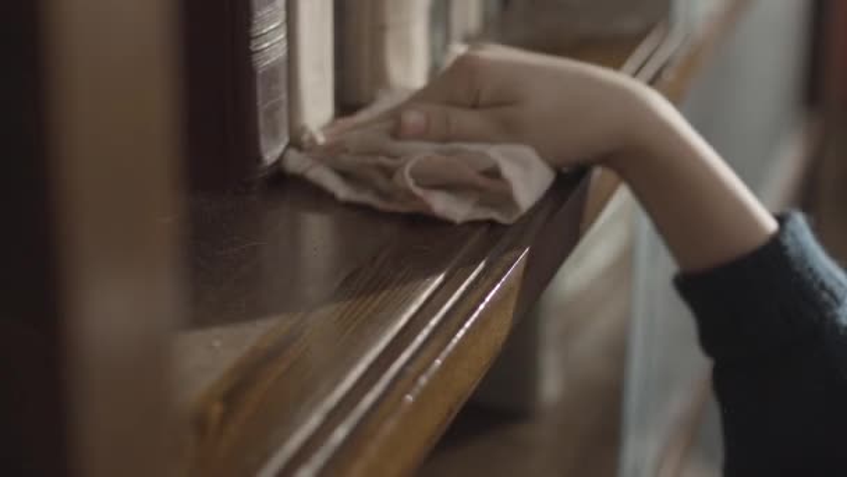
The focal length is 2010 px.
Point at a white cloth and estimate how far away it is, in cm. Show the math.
Pixel: (426, 175)
Edge pixels: (282, 163), (549, 186)
Span in the image = √((549 - 282)² + (186 - 163)²) = 268 px
Physical span ≈ 15.0 cm
Distance from the camera = focal length · physical span / span in the image = 2010 · 15.0 / 268 = 112.5 cm
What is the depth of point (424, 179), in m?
1.114
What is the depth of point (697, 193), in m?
1.250
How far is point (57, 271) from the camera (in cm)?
73.9
